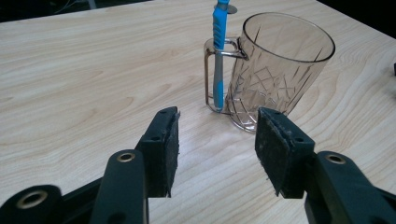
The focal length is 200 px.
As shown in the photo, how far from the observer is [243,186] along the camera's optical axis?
7.32 inches

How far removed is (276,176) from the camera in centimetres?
8.1

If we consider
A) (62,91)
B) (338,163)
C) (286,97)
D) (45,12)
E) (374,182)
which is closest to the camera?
(338,163)

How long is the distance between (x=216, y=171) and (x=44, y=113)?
19.1cm

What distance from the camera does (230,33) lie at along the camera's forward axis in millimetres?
355

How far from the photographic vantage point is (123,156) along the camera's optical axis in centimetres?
7.0

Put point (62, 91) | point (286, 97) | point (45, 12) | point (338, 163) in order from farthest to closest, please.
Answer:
point (45, 12)
point (62, 91)
point (286, 97)
point (338, 163)

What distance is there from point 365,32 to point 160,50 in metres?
0.422

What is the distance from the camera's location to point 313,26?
18.5cm

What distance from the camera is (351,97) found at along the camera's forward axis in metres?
0.279

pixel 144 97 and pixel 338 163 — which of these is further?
pixel 144 97

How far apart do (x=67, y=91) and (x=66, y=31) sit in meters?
0.135

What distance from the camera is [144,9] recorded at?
14.97 inches

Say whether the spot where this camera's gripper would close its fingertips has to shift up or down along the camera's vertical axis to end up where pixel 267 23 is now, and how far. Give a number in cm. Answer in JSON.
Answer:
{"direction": "up", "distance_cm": 9.3}

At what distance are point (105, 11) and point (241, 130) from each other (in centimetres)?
32.6

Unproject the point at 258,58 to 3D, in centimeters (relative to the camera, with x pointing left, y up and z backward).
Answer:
(-4.8, 4.2, -16.0)

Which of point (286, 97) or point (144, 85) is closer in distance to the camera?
point (286, 97)

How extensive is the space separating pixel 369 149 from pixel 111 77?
1.041ft

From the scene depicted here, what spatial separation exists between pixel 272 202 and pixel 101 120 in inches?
7.42

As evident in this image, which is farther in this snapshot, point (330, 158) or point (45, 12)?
point (45, 12)

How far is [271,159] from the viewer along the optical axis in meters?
0.087

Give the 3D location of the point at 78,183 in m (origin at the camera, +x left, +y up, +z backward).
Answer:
(0.103, -0.062, -0.173)

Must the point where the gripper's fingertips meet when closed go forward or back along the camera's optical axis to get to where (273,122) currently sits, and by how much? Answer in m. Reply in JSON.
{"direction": "back", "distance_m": 0.024}

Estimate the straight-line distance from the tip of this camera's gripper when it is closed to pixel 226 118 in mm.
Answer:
125

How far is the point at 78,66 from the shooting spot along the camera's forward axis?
0.265 metres

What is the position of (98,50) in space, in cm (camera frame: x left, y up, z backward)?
(14.3, 9.0, -29.2)

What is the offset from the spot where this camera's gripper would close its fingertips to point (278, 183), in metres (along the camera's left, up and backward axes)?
(-0.022, -0.022, 0.033)
